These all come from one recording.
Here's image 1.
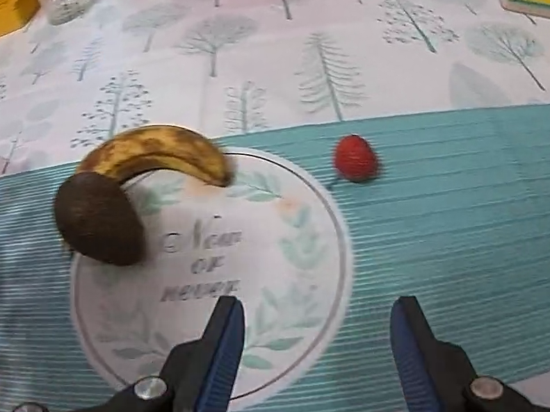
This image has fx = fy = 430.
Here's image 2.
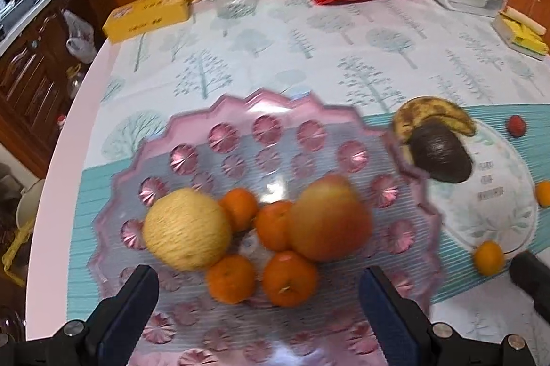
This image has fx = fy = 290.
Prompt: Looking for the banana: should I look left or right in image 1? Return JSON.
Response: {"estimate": "left"}

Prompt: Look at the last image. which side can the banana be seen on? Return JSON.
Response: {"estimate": "right"}

